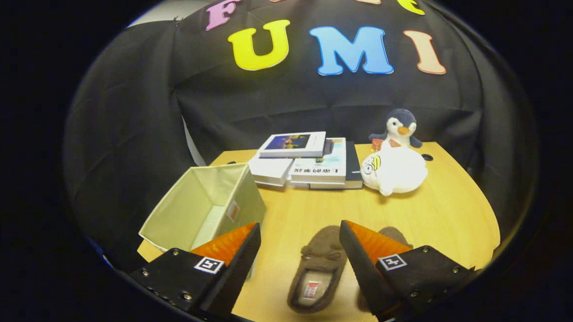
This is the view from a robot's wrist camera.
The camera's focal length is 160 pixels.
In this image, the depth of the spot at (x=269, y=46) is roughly 59.6 centimetres.
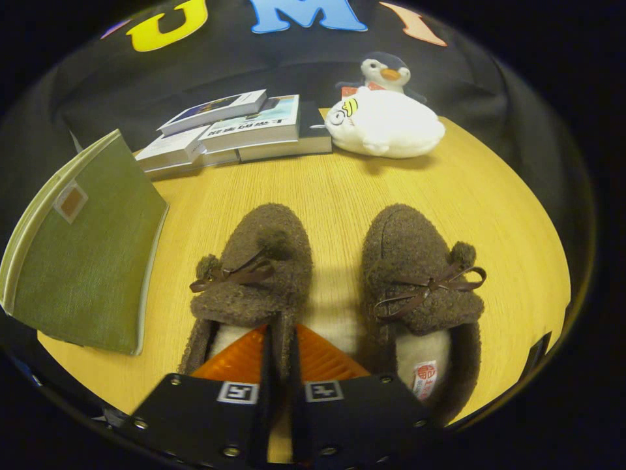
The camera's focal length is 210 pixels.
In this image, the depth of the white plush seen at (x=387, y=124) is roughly 24.8 centimetres.
